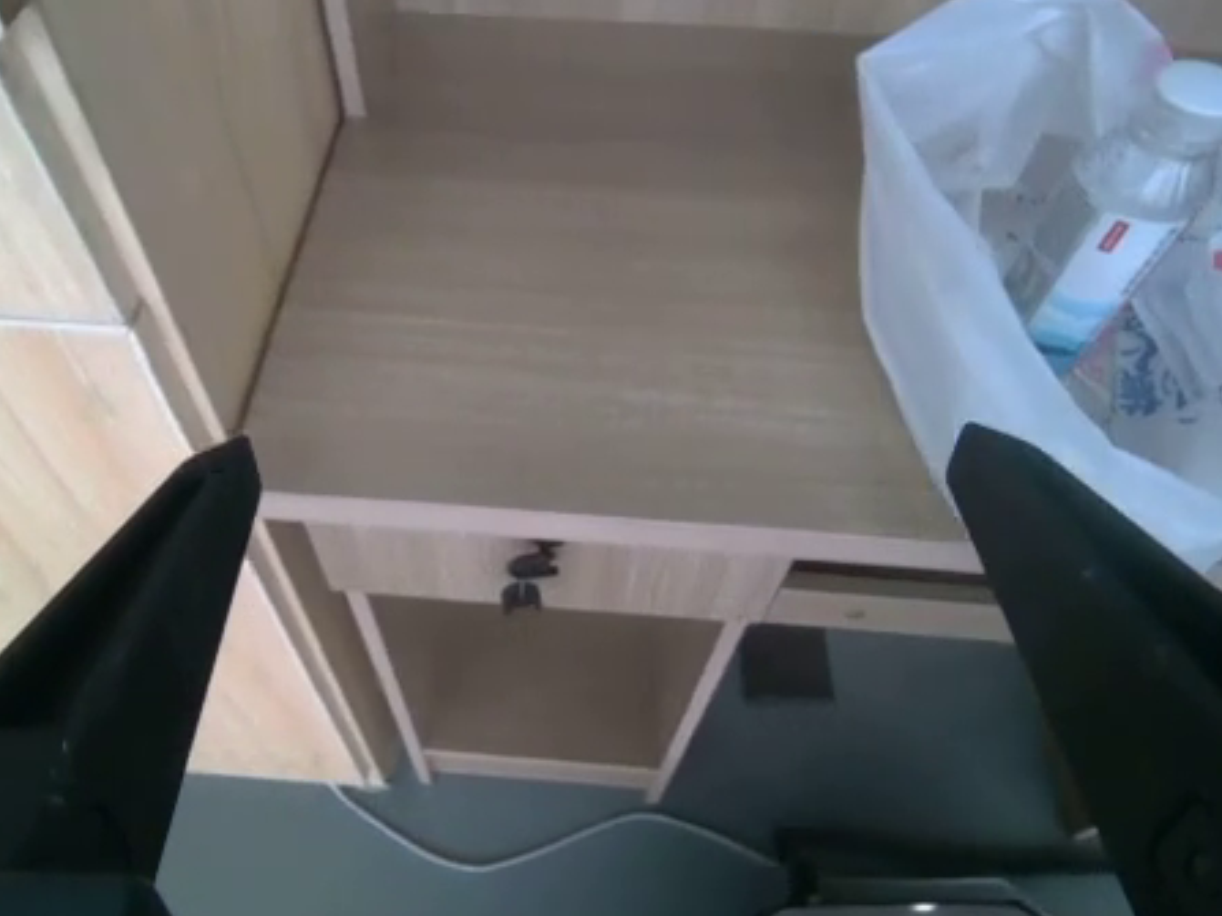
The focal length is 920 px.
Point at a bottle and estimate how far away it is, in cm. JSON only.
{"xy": [1133, 195], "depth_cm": 38.1}
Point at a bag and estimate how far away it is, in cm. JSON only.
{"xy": [1018, 72], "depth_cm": 54.3}
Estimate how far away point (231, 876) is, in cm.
103.5
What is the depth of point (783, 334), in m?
0.54
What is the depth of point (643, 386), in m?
0.52
